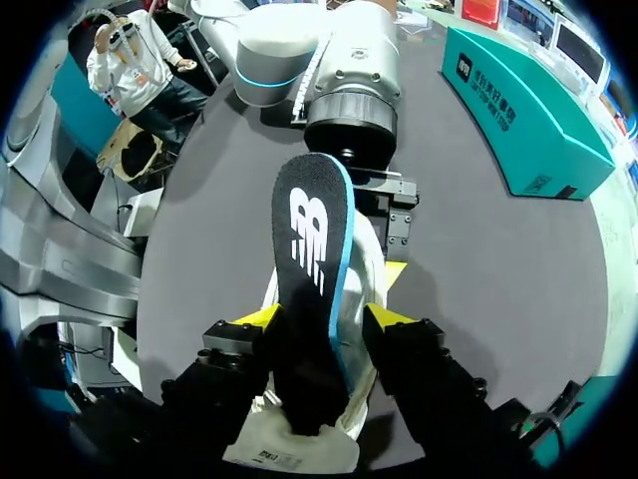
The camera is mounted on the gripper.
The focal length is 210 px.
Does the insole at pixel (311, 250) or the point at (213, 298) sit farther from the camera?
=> The point at (213, 298).
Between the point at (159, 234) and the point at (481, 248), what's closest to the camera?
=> The point at (481, 248).
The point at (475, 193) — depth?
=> 232 millimeters.
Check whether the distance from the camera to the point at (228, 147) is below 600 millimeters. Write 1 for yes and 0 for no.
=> 1
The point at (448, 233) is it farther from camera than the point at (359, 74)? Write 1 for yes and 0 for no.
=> 1
